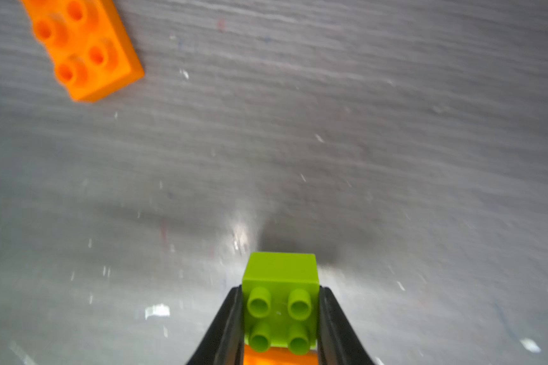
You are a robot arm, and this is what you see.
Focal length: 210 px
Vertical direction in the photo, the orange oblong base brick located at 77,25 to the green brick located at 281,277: down.
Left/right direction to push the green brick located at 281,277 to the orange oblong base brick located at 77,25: left.
